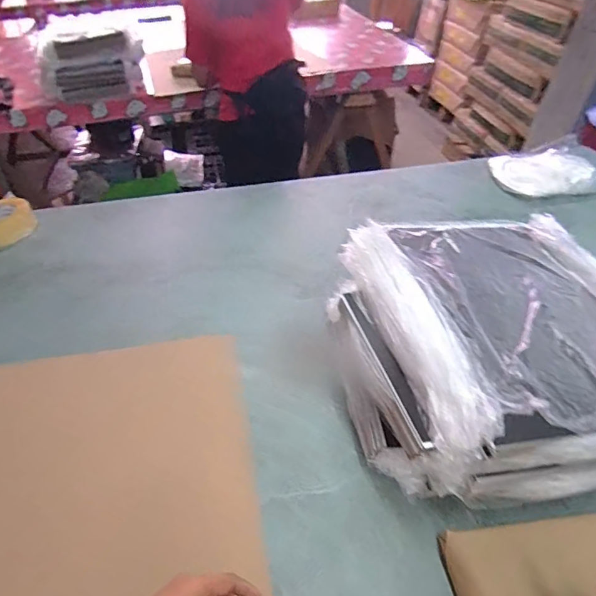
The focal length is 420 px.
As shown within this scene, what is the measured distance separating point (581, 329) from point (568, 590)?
0.950 ft

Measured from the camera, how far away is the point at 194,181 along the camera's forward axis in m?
2.492

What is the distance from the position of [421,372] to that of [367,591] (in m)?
0.271

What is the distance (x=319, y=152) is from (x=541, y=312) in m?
1.969

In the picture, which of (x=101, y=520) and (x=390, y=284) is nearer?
(x=390, y=284)

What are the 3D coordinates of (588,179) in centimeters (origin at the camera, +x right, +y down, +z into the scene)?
(69.7, -27.4, 113.4)

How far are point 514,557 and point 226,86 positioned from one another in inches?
65.30

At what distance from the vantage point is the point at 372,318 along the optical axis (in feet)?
1.872

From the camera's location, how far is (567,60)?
2342mm

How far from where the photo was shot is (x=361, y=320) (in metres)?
0.577

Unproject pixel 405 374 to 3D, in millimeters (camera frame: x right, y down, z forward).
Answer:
(125, 92, 498)

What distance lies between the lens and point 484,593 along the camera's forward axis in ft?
1.538

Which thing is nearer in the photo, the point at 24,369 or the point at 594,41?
the point at 24,369

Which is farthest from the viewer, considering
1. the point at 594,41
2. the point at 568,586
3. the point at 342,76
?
the point at 594,41

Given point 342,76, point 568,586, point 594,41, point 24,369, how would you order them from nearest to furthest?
point 568,586, point 24,369, point 342,76, point 594,41

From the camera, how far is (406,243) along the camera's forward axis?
2.103ft

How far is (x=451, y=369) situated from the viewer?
453mm

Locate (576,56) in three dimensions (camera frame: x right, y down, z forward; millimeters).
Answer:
(1306, -1125, 2296)

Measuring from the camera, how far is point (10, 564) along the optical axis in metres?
0.782

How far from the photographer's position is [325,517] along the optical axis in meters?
0.537

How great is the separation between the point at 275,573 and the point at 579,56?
8.784 feet

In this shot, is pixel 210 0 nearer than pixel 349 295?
No

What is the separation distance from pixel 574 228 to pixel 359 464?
81.5 cm
